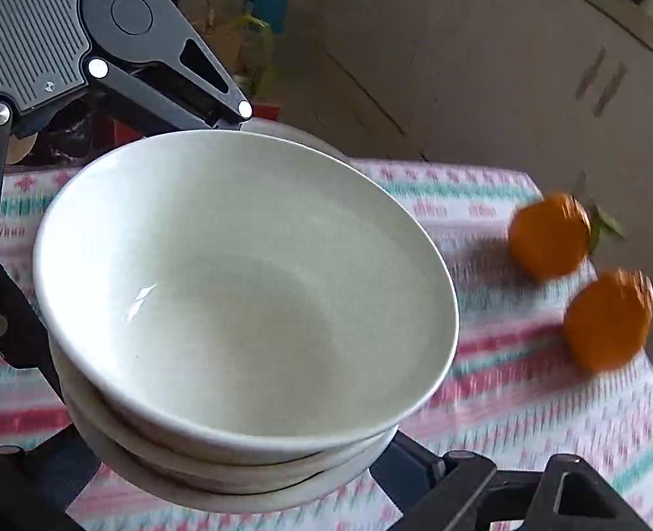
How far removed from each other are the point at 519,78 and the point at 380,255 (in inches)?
45.14

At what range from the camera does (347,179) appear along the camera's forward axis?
0.484 ft

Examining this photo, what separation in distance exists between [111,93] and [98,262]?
6.7cm

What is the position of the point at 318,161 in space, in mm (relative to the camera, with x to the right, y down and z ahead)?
(-2, -32, 147)

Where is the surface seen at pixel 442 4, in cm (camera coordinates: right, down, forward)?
(36.0, -74.4, 121.8)

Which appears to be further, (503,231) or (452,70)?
(452,70)

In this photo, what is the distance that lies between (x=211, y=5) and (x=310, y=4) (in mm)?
576

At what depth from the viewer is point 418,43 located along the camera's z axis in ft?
4.396

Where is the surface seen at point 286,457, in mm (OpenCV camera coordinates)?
(-7, 36, 86)

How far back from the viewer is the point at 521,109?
1093 millimetres

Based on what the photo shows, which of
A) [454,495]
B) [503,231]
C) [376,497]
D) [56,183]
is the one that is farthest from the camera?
[503,231]

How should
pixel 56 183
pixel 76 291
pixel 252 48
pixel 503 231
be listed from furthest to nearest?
pixel 252 48 > pixel 503 231 > pixel 56 183 > pixel 76 291

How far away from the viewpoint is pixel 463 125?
1.269 m

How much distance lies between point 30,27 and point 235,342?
0.121 m

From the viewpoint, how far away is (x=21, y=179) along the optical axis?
0.994 feet

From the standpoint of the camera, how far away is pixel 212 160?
0.140 meters

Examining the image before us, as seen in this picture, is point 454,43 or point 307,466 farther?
point 454,43

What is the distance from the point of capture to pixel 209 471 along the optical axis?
8.6cm

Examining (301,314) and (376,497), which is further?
(376,497)

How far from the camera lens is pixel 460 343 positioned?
34.4 cm

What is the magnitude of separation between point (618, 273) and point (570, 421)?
12.6cm

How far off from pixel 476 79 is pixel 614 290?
3.297 feet

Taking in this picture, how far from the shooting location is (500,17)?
1.069 metres
